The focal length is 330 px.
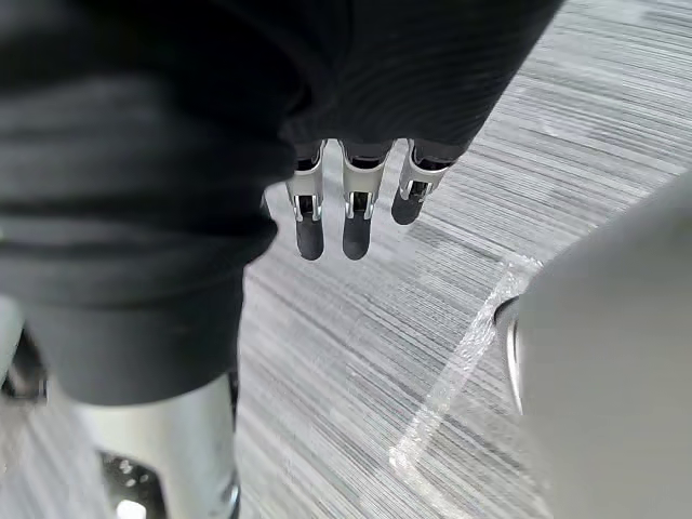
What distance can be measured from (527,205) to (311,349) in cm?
44.7

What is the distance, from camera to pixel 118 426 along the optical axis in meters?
0.052

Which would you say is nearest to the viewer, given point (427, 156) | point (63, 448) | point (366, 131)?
point (366, 131)

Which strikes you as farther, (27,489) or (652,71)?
(27,489)

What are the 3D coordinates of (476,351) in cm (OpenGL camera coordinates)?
(21.6, -12.4, -50.5)

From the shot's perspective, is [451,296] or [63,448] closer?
[451,296]

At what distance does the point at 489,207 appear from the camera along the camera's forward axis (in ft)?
1.719

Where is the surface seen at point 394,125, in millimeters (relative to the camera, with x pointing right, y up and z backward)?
(14, 35, -79)

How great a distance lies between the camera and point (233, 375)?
6.7 centimetres

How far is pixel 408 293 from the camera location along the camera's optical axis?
566 mm

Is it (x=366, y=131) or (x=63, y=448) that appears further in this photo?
(x=63, y=448)

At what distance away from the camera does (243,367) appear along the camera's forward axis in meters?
0.713

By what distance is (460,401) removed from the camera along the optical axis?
507 mm

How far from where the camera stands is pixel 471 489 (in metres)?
0.482

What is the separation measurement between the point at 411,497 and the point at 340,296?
0.349m

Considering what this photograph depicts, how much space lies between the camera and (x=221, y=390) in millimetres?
61

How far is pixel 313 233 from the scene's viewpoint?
0.167 m

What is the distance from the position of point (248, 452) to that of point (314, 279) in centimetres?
38.5

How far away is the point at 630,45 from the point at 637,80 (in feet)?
0.192

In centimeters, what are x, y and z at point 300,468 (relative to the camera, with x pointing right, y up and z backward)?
(-6.9, -37.3, -61.8)

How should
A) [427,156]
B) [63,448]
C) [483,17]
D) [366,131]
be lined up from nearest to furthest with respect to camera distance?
[483,17]
[366,131]
[427,156]
[63,448]

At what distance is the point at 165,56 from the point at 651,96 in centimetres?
65.8

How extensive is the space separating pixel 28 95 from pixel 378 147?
90 mm
